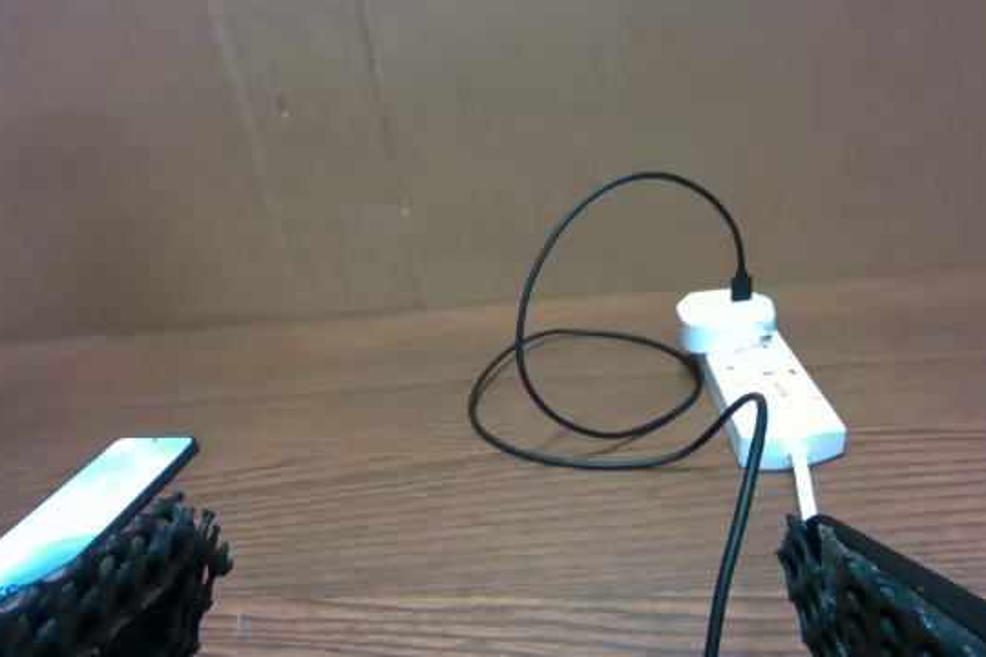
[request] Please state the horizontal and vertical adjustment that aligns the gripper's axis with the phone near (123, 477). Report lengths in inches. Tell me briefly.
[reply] You'd move 11.2 inches to the left and 8.1 inches down.
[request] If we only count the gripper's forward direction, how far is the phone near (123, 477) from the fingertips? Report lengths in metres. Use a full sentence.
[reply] In the pointing direction, the distance still to close between the jaws and the phone near (123, 477) is 0.270 metres.
